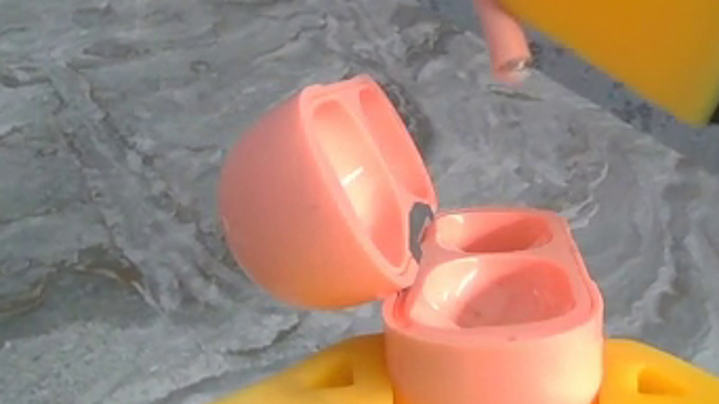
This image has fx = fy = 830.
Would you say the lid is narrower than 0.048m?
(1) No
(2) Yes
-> 2
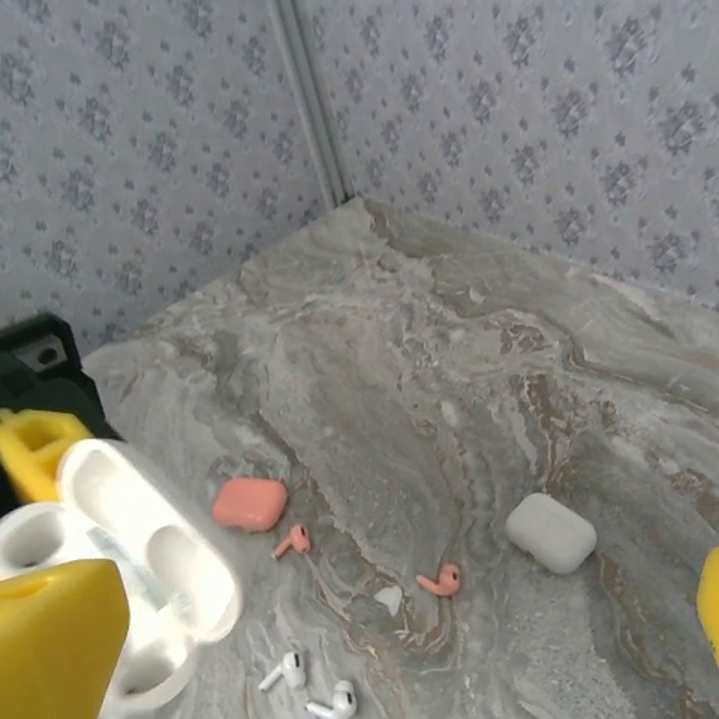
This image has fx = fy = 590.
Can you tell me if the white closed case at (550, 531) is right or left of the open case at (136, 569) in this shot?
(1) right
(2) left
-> 1
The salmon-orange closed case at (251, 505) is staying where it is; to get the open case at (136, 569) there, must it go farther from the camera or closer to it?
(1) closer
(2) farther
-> 2
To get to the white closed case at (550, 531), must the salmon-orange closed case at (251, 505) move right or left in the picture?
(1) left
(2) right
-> 2
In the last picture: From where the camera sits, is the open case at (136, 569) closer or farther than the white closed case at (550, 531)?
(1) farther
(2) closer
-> 2
